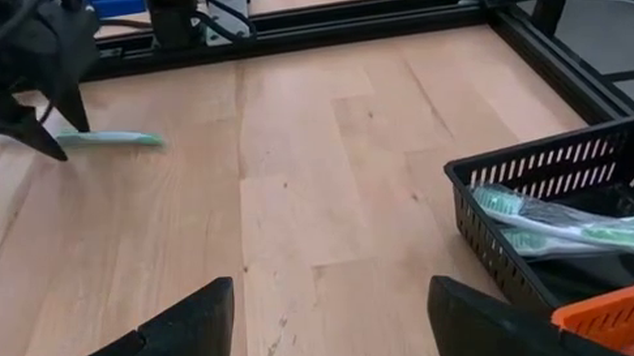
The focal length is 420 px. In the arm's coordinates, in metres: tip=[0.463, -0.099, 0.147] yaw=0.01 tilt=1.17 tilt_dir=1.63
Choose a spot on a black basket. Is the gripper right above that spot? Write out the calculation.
Black basket: pixel (600, 180)
Spot straight below the gripper: below the image
Error right in the image: about 0.200 m
Error up in the image: about 0.171 m
Image right, in the arm's axes = (cos(yaw), sin(yaw)) = (cos(0.01), sin(0.01)) = (1.000, 0.010)
Image up, in the arm's axes = (-sin(yaw), cos(yaw)) = (-0.010, 1.000)
Move = error right * image right + error up * image up = 0.200 * (1.000, 0.010) + 0.171 * (-0.010, 1.000) = (0.198, 0.173) m
Target = tip + move = (0.463, -0.099) + (0.198, 0.173) = (0.661, 0.074) m
Distance to move = sqrt(0.198^2 + 0.173^2) = 0.263 m
Lined up (within 0.02 m)? 0.263 >= 0.02, so no
